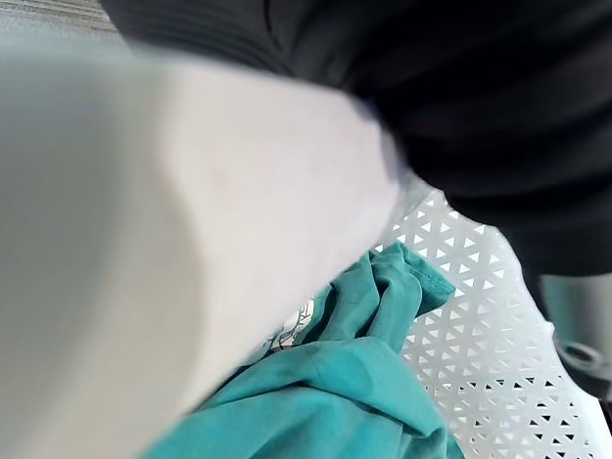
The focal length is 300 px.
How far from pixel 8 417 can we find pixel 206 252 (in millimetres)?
40

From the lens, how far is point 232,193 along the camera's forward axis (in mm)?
69

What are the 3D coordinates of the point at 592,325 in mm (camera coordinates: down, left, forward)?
(26, -77, 76)

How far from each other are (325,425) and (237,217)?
0.086 metres

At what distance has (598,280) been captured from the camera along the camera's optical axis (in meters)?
0.067

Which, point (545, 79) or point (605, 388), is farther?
point (605, 388)

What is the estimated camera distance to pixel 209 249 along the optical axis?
0.220 ft

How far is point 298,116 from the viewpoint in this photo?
0.071 metres

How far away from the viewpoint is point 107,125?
1.70 inches

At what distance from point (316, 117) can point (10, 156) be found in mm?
56

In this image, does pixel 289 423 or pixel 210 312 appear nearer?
pixel 210 312

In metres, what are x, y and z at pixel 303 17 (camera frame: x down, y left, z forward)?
(-0.038, 0.000, 0.054)

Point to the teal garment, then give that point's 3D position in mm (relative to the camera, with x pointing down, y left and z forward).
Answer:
(338, 387), at (64, -13, 118)

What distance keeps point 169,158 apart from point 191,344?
0.133 ft

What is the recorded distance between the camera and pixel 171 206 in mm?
62

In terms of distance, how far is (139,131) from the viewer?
0.190 ft

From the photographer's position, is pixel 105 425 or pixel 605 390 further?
pixel 605 390

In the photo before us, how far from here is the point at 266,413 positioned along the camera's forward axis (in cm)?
10.5
